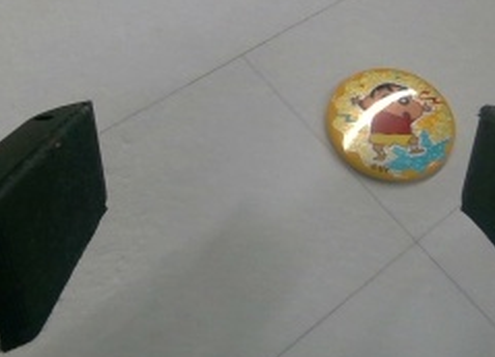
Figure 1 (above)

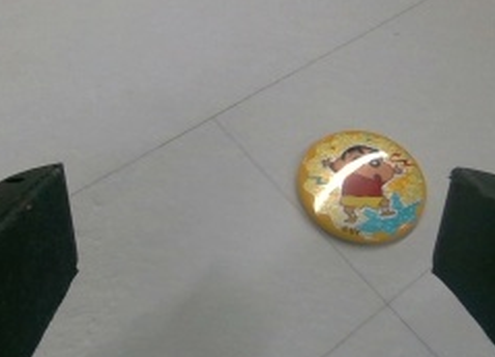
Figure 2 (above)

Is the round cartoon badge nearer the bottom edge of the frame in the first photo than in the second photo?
No

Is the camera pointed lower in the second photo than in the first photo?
No

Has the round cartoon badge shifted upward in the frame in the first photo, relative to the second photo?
Yes

